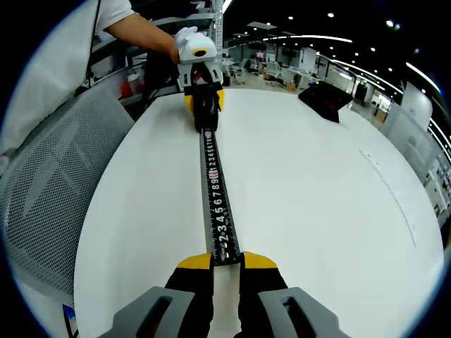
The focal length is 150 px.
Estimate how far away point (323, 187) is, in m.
0.186
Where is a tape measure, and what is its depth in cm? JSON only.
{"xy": [224, 248], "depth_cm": 11.7}
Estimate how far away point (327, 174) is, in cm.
20.3
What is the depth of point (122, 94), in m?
0.926
